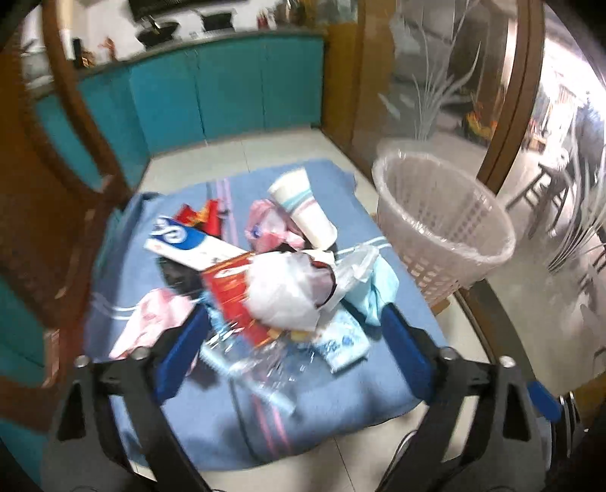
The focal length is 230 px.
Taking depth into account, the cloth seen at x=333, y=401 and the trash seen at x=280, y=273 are 0.138 m apart.
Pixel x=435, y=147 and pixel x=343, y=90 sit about 0.764 m from each other.
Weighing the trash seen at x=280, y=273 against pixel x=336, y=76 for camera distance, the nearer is the trash seen at x=280, y=273.
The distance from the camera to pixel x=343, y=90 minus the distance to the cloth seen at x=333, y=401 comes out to 0.969 m.
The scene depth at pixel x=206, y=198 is 0.380 m.
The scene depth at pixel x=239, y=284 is 0.211 m.
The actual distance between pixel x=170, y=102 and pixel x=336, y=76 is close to 1.058 m.
